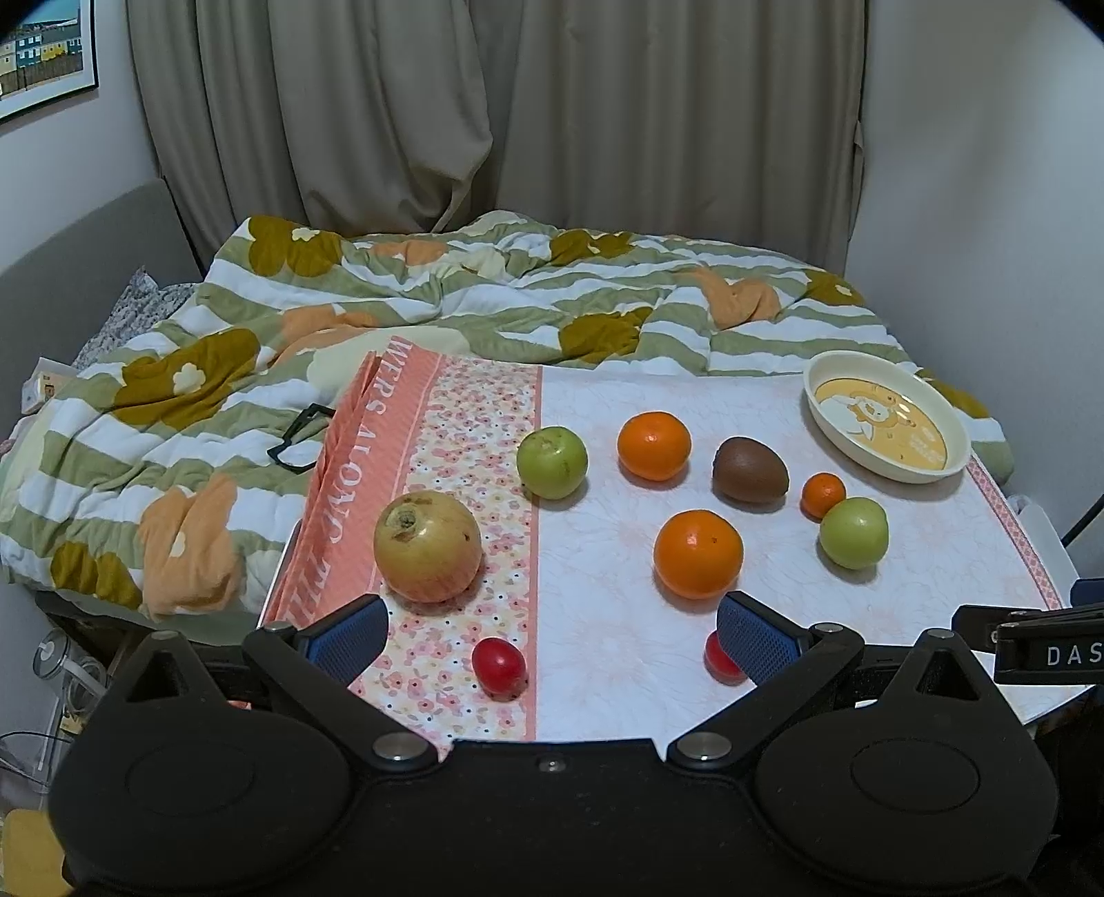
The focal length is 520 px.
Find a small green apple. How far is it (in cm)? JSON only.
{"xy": [550, 456], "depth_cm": 36.7}
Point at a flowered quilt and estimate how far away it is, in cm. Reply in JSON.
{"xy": [143, 493], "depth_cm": 64.2}
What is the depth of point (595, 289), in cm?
103.3
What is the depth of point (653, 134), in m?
1.206
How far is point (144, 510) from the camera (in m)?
0.624
